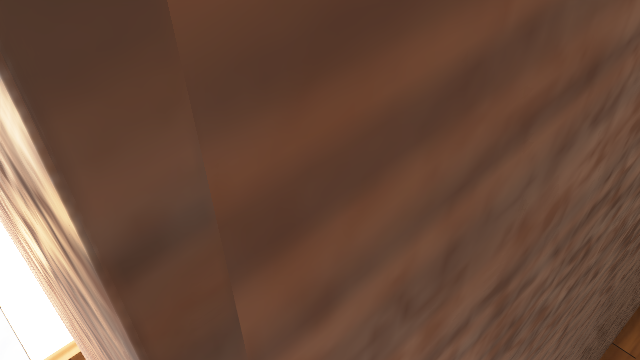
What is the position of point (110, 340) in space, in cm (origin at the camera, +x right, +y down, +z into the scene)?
(-5.8, 4.4, 14.7)

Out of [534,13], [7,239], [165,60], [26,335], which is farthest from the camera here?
[7,239]

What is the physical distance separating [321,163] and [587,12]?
0.126 meters

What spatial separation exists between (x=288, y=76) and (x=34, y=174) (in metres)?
0.046

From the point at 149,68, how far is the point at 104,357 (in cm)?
18.9

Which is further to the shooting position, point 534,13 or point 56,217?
point 534,13

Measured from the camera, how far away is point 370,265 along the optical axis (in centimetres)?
16.3

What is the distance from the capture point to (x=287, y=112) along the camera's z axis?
102mm

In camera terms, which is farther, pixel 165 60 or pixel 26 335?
pixel 26 335

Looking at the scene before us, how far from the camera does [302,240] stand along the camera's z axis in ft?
0.422

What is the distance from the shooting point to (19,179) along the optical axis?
116 mm

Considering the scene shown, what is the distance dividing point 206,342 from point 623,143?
30.9cm

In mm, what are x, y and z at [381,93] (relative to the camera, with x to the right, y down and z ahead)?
(14, -20, 121)

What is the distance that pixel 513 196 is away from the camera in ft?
0.752

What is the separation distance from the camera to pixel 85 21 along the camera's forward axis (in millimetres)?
68

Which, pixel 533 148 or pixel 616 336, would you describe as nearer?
pixel 533 148

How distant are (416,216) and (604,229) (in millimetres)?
356

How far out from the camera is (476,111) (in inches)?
6.36

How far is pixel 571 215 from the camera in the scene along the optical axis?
33.2 centimetres

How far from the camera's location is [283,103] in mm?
100

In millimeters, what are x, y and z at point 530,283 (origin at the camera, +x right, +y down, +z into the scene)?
(136, 67, 347)

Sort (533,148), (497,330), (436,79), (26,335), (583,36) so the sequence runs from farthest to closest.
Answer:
(26,335) → (497,330) → (533,148) → (583,36) → (436,79)

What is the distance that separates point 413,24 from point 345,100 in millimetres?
23
